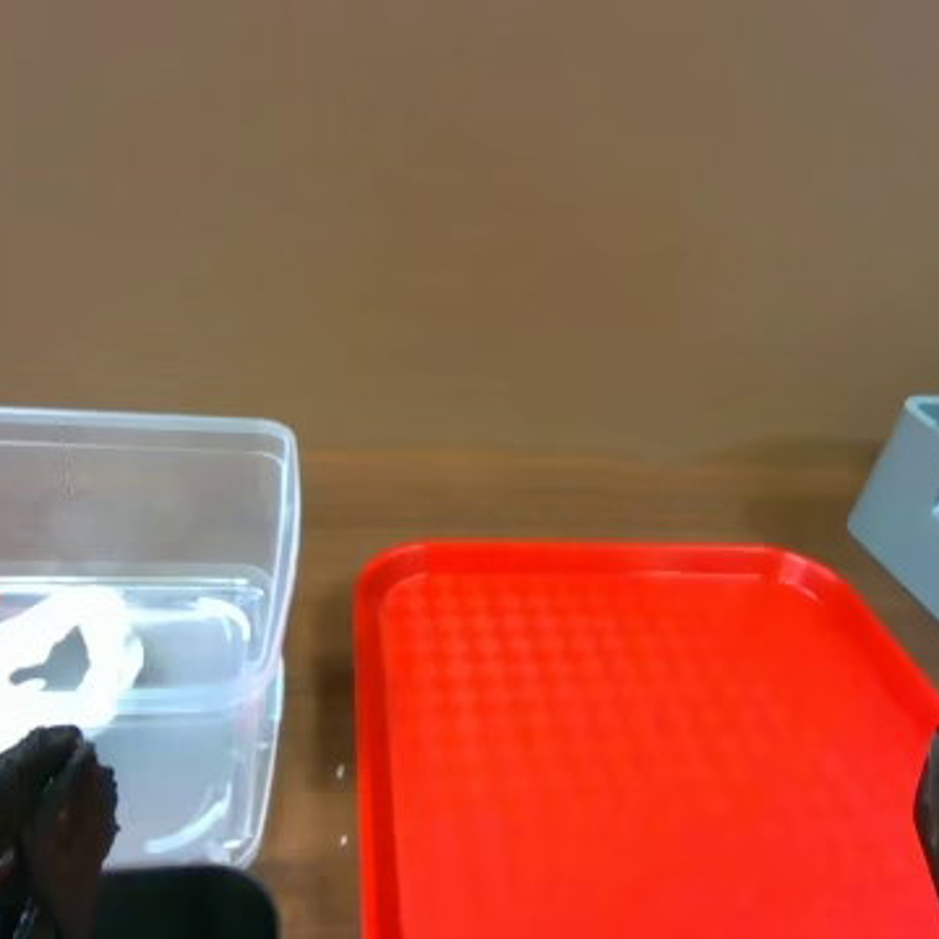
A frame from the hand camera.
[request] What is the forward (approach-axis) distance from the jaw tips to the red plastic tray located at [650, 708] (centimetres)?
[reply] 25.6
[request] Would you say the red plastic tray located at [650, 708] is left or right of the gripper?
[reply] right
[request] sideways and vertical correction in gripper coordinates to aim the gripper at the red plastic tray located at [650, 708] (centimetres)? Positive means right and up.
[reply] [6.8, -21.9]
